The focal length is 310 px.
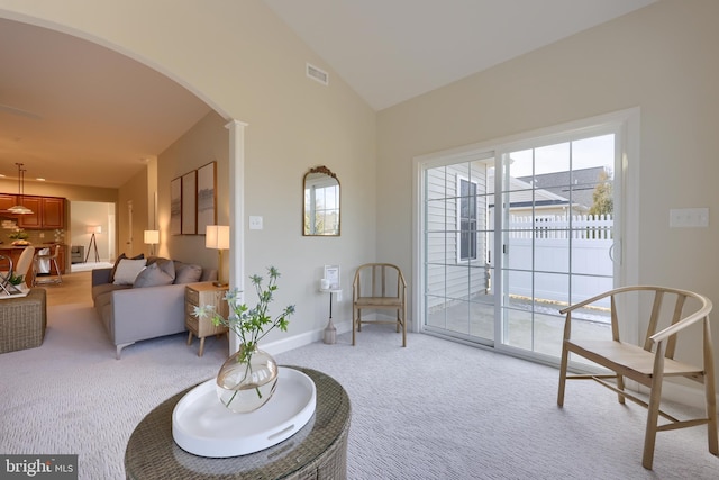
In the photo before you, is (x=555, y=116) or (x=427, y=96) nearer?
(x=555, y=116)

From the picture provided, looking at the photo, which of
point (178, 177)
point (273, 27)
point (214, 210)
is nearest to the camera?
point (273, 27)

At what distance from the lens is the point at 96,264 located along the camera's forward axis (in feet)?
36.9

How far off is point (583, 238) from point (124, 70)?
4.83m

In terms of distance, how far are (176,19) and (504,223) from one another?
3.39m

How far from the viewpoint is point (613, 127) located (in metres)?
2.44

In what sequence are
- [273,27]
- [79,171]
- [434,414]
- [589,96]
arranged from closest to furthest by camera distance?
1. [434,414]
2. [589,96]
3. [273,27]
4. [79,171]

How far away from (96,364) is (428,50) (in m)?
4.38

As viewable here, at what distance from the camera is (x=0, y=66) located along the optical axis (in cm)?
311

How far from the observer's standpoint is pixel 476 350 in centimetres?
317

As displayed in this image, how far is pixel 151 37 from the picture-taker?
230 cm

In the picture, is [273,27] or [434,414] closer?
[434,414]

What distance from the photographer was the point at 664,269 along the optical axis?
223 centimetres

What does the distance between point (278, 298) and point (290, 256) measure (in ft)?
1.47

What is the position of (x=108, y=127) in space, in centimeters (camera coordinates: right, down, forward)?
(-387, -173, 472)

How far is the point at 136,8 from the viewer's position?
2.22 meters

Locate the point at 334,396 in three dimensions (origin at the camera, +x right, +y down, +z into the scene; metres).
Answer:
(-0.11, 0.69, 1.35)

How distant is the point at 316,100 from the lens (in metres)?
3.50

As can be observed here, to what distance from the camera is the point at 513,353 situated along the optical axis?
118 inches

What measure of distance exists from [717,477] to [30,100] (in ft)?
22.7

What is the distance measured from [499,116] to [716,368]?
253 centimetres

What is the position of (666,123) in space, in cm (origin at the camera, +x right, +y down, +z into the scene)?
(221, -84, 220)

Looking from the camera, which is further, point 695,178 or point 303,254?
point 303,254
